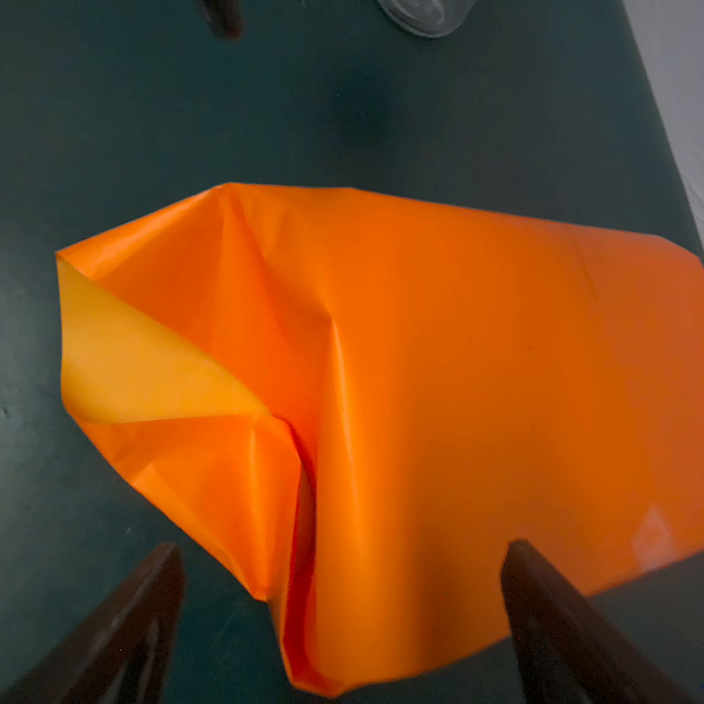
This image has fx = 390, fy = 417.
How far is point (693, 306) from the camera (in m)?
0.200
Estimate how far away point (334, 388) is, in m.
0.120
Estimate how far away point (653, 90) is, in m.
0.454
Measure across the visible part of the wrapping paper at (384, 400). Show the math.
Physical size ~ 29.3 cm
Opposite edges: (151, 501), (700, 265)
Apparent size = sqrt((700 - 151)**2 + (501 - 265)**2) = 598 px
